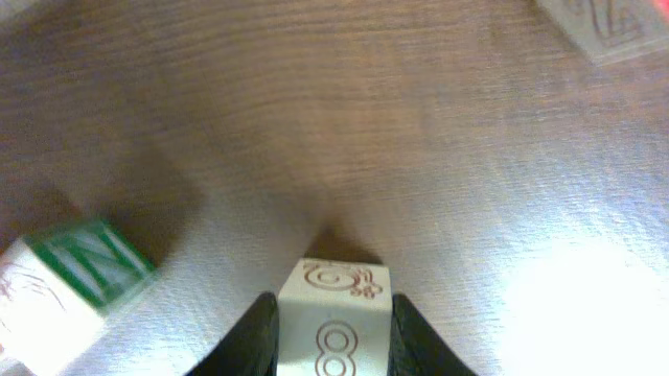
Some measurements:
If the arm is centered on the block seen at 336,296 and needs to be centered on the pale wooden cube seen at 617,29, does it move left or right in the camera view?
right
Suppose a toy car drives from the pale wooden cube seen at 617,29 straight to the photo's right side. Does it have to cross the middle of the photo?
no
With y growing downward, would a filter keeping objects whose y is greater than the y of the block seen at 336,296 keep the pale wooden cube seen at 617,29?
no
